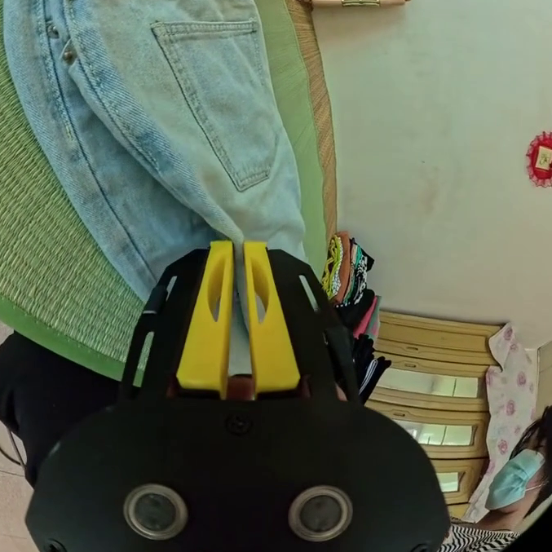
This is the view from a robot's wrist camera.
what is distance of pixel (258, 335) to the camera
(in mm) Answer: 78
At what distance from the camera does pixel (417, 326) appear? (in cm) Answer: 151.9
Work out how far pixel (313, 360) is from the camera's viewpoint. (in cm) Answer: 7.2
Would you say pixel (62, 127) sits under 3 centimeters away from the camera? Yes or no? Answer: no
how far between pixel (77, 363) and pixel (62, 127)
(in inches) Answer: 6.0
